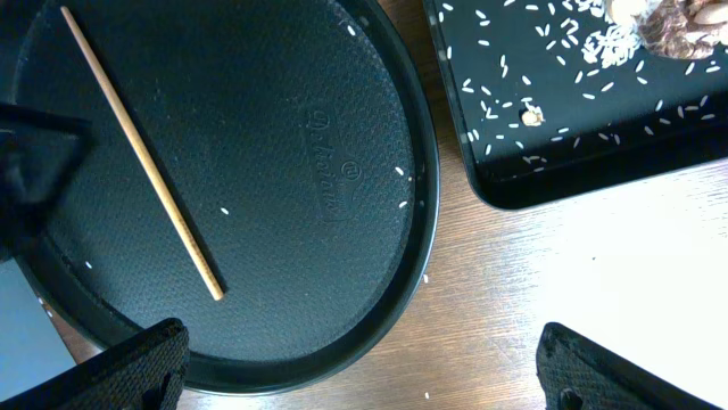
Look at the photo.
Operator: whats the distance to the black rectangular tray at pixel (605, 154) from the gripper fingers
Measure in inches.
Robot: 8.6
